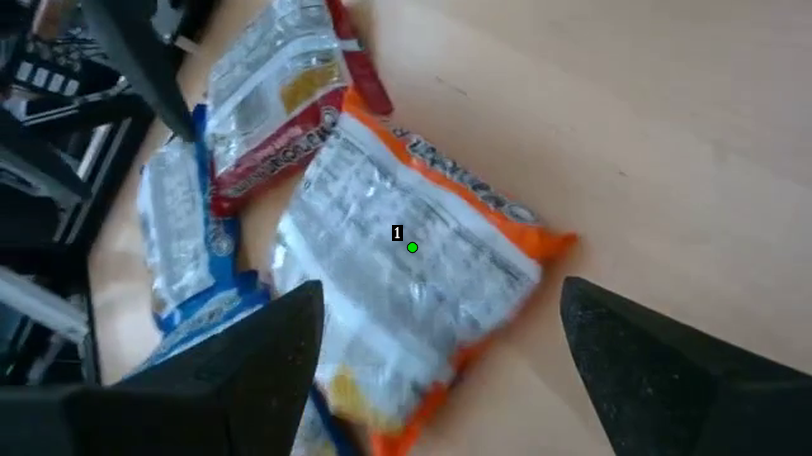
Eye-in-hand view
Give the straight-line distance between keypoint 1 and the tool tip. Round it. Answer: 4 cm
